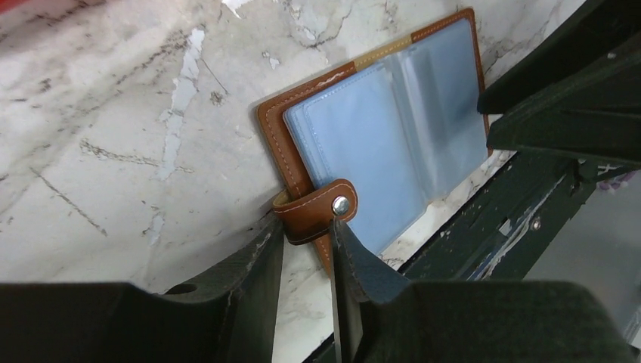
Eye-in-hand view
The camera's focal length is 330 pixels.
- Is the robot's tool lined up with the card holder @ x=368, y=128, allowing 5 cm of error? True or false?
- true
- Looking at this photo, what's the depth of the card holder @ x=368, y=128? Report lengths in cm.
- 16.7 cm
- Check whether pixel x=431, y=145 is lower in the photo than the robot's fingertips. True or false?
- false
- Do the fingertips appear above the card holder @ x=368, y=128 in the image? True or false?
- false
